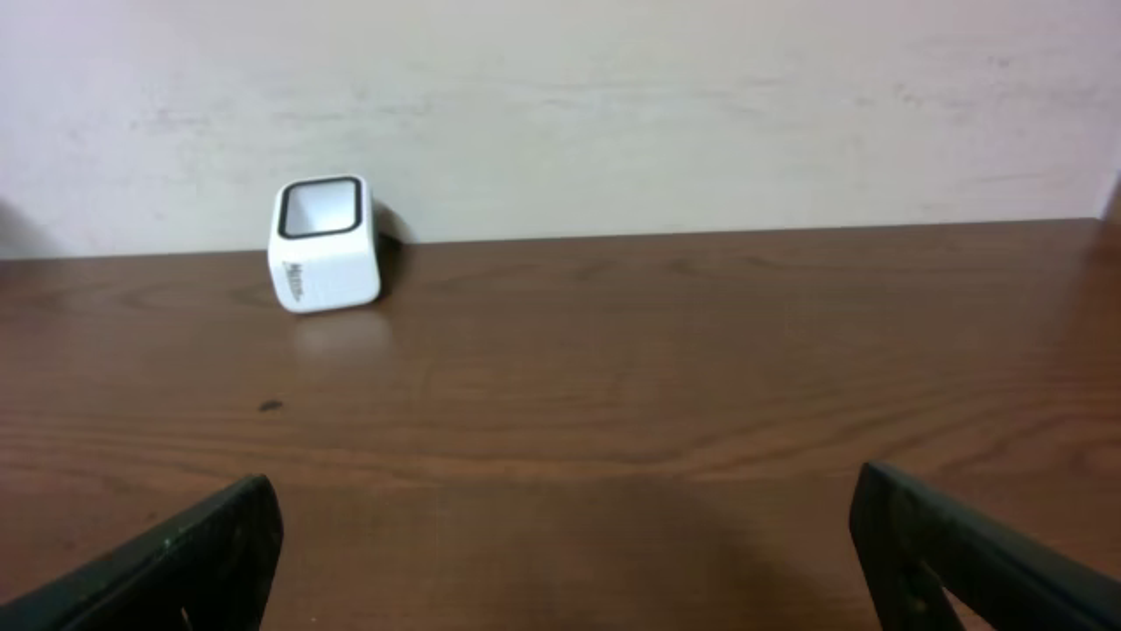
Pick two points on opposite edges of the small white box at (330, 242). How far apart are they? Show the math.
Physical size ≈ 8.7 cm
Endpoints: (268, 250), (375, 237)
Size in pixels = √((375 − 268)² + (250 − 237)²) = 108 px
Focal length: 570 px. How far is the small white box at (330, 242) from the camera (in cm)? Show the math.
Depth = focal length × physical size / size in pixels = 570 × 8.7 / 108 = 45.9 cm
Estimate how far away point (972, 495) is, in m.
0.294
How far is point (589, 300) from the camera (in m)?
0.492
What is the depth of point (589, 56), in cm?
51.3
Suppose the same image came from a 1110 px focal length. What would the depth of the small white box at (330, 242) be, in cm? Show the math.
Depth = focal length × physical size / size in pixels = 1110 × 8.7 / 108 = 89.4 cm
